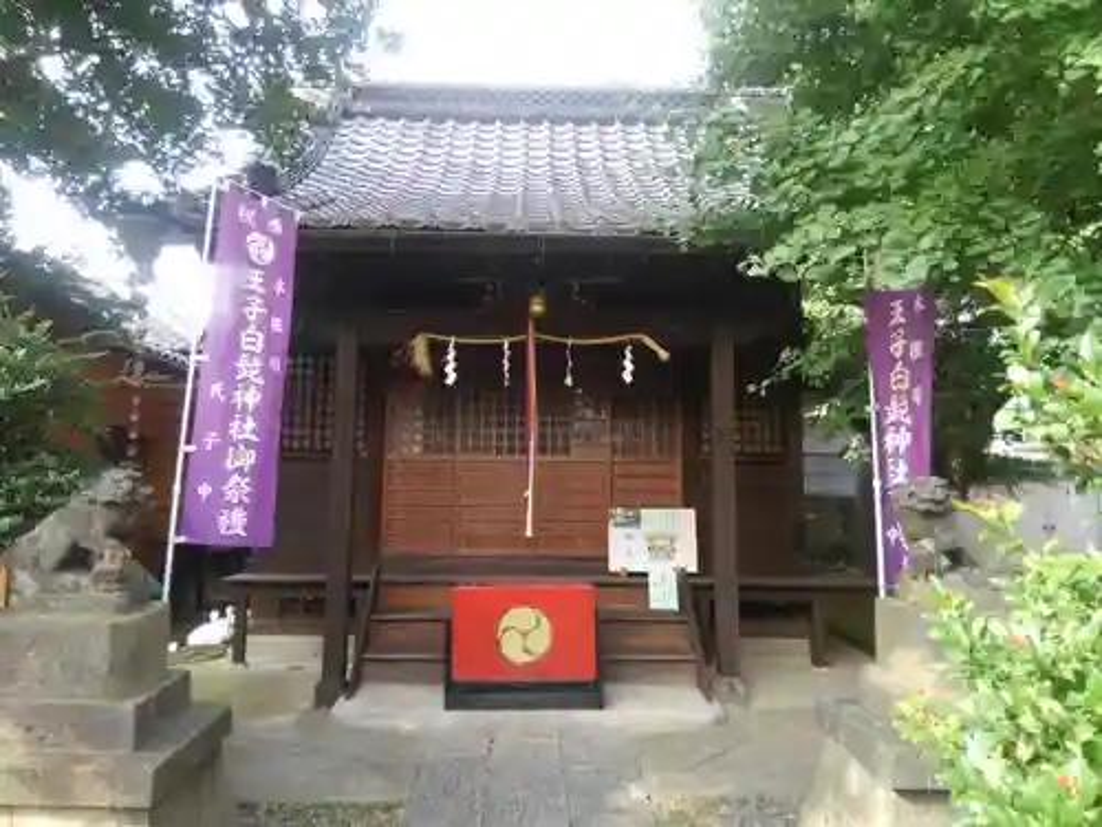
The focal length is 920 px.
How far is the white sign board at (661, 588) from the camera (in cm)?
825.8
